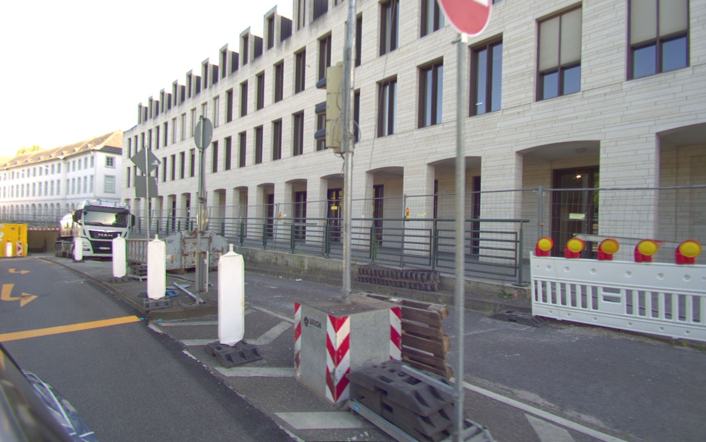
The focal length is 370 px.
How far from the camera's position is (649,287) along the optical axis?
474cm

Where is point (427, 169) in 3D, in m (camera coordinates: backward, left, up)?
(-14.80, -3.21, 1.96)

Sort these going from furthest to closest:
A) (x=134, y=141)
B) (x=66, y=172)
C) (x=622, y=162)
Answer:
(x=66, y=172) > (x=134, y=141) > (x=622, y=162)

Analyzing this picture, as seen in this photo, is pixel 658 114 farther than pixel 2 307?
Yes

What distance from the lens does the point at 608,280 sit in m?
5.02

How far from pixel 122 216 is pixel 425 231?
755 inches

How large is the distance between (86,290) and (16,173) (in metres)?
95.9

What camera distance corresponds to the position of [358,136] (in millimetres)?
3497

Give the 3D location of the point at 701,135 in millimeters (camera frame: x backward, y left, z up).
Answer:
(-10131, -9786, 2249)

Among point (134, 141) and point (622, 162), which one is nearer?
point (622, 162)

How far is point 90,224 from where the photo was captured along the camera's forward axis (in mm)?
20825

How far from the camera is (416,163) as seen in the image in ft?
49.8

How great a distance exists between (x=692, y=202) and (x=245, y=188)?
24930 mm

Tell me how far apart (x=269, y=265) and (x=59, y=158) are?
7111 cm

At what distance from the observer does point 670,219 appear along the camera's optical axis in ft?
36.3

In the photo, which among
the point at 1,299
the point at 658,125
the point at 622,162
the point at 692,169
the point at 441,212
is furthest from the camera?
the point at 441,212

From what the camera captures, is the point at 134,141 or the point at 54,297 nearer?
the point at 54,297

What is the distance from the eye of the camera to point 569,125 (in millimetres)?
10775

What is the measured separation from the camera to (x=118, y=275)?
39.7 ft

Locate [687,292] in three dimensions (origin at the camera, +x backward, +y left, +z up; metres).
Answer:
(-4.49, -4.15, -0.86)

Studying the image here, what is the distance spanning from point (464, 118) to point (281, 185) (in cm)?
2134

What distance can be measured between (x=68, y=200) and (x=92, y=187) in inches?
459

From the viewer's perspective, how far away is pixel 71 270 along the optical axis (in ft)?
49.8
